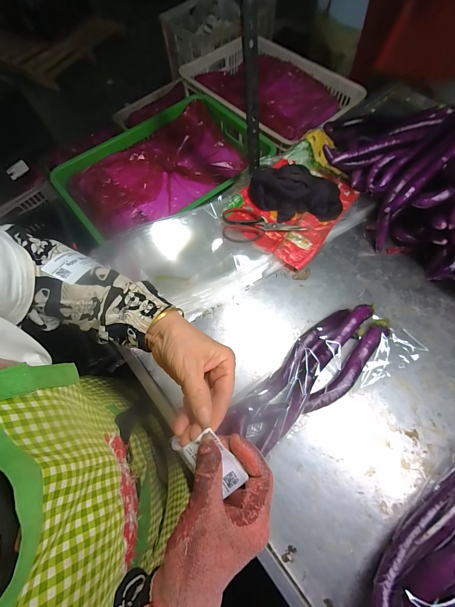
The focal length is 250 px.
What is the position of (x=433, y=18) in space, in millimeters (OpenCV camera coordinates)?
(841, -1163, 1033)

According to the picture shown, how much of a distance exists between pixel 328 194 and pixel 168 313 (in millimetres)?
491

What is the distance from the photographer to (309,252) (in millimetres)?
549

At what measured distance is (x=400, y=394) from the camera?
1.482ft

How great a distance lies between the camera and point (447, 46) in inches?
45.08

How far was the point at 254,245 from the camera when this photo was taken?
1.823ft

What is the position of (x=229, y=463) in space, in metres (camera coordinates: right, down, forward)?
(0.002, 0.158, 0.249)

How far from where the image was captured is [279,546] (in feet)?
1.25

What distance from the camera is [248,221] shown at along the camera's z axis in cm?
57.2

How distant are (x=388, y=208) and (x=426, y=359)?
0.29 meters

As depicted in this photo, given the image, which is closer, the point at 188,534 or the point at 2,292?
the point at 188,534

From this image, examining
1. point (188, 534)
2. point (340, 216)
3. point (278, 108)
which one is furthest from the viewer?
point (278, 108)

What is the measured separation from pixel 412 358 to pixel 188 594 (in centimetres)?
46.5

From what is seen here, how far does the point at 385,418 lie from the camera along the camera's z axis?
17.38 inches

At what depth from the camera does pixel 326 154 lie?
578 millimetres

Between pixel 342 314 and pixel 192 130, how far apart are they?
2.693ft

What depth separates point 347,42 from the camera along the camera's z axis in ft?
3.56

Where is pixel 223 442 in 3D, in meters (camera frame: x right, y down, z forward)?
(-0.004, 0.138, 0.251)

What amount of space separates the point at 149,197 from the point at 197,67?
28.30 inches

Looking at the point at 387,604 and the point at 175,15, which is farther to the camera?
the point at 175,15

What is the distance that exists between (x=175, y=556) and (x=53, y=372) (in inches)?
7.40

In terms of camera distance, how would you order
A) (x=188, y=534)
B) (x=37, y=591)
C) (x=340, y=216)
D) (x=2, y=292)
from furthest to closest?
1. (x=340, y=216)
2. (x=2, y=292)
3. (x=188, y=534)
4. (x=37, y=591)

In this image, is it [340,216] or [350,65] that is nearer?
[340,216]
